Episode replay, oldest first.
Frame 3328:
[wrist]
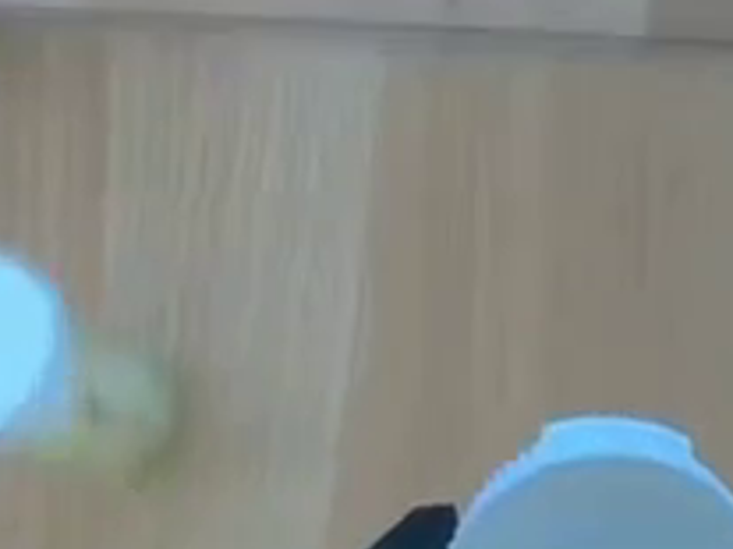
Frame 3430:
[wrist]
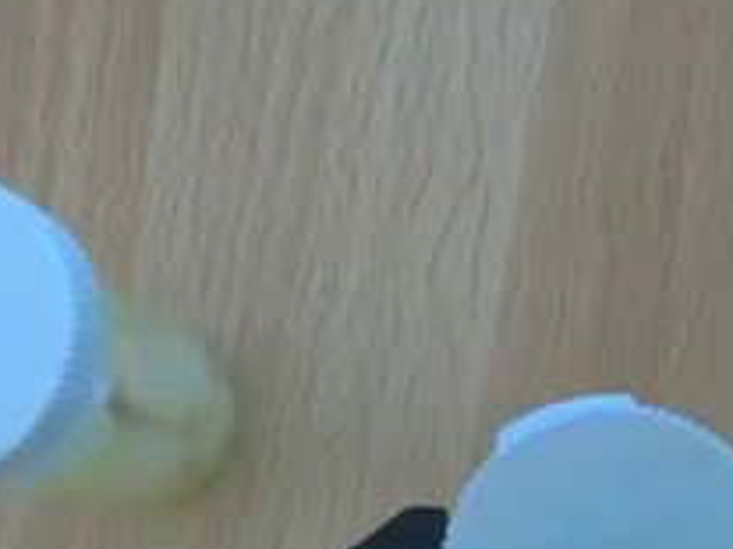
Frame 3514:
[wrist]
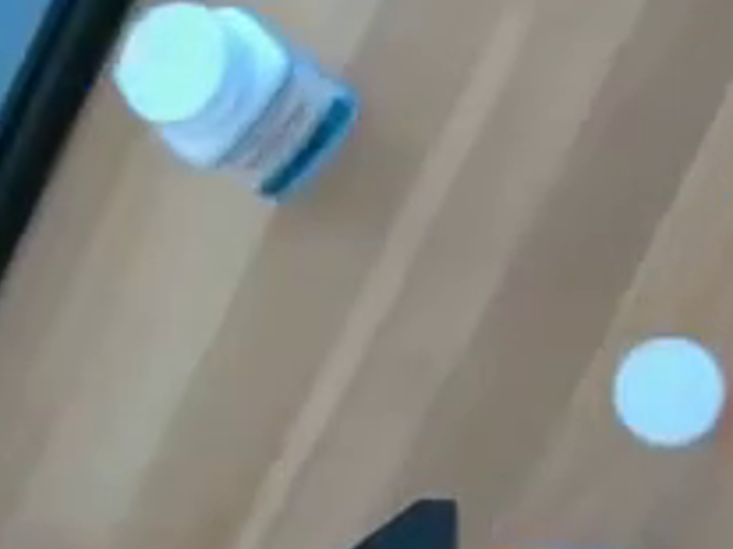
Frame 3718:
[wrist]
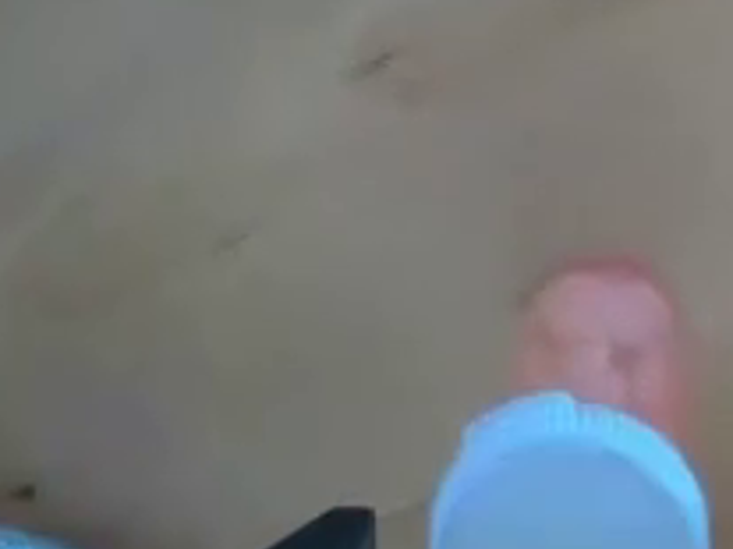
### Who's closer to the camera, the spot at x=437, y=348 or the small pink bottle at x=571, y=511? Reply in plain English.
The small pink bottle at x=571, y=511 is in front.

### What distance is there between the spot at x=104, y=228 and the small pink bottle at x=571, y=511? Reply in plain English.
About 9.7 cm.

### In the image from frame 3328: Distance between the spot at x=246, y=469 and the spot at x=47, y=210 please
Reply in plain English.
Looks like 6.8 cm.

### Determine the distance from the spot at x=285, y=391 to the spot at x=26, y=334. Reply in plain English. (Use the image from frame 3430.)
Roughly 6.0 cm.

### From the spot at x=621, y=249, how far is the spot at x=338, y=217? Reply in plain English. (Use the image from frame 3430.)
~3.9 cm

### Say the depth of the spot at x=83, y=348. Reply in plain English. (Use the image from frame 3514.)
About 47.5 cm.

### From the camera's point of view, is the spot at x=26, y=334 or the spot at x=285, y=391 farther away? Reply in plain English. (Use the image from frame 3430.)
The spot at x=285, y=391, I'd say.

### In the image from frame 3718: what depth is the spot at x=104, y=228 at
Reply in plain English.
It's about 17.5 cm away.

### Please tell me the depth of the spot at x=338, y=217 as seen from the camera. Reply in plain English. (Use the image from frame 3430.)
The spot at x=338, y=217 sits about 16.1 cm away.

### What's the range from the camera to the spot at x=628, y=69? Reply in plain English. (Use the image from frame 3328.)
Around 23.1 cm.

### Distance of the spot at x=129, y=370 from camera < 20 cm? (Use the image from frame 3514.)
no

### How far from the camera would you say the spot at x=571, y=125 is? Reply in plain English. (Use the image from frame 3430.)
16.0 cm, roughly.

